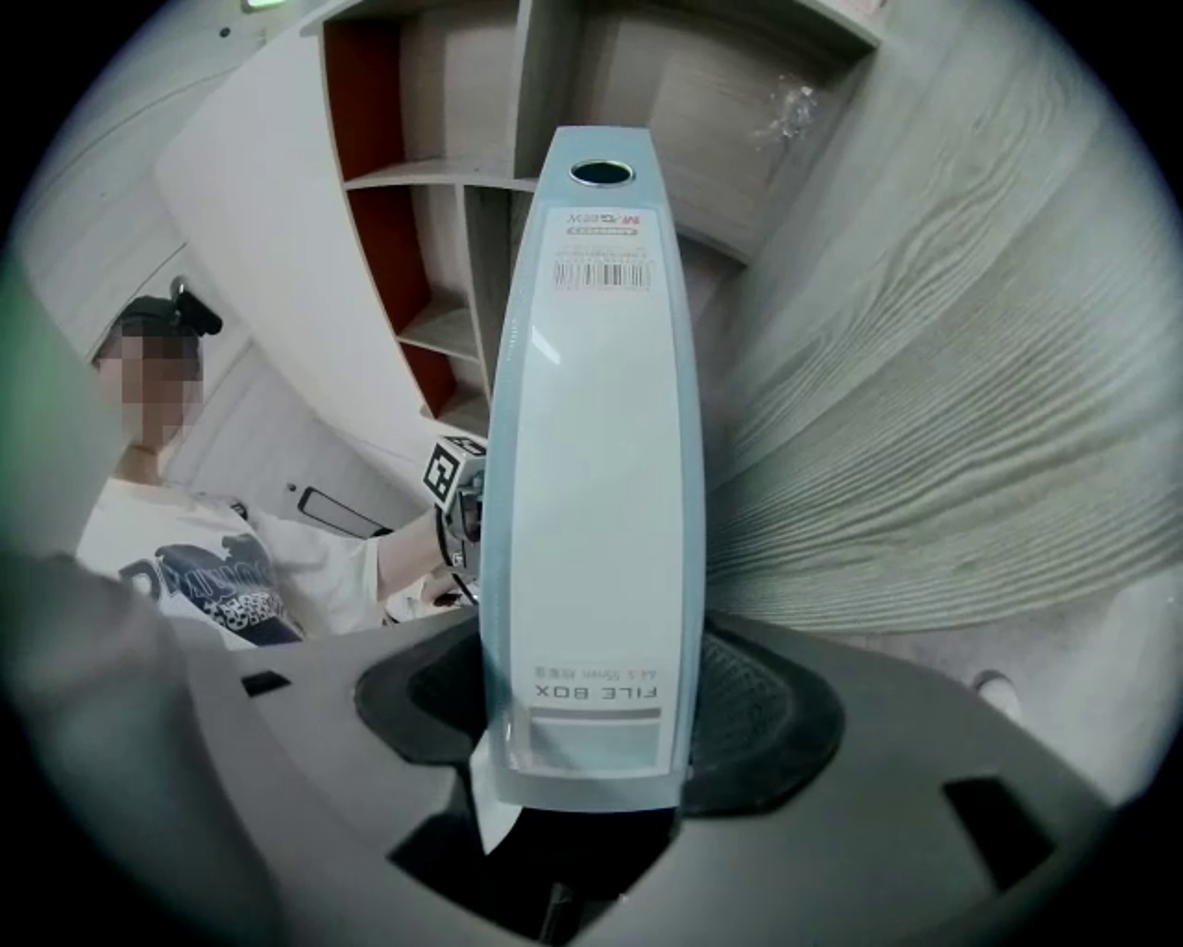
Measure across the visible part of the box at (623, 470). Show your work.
Physical span ~ 5.5 cm
Edge pixels: (485, 470), (703, 470)
Span in pixels = 703 - 485 = 218 px
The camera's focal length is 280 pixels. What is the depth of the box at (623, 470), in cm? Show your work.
Depth = focal length * physical span / span in pixels = 280 * 5.5 / 218 = 7.1 cm
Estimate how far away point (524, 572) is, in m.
0.065
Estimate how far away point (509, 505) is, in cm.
6.7
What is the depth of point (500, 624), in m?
0.063
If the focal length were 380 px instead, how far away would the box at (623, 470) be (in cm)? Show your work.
Depth = focal length * physical span / span in pixels = 380 * 5.5 / 218 = 9.6 cm
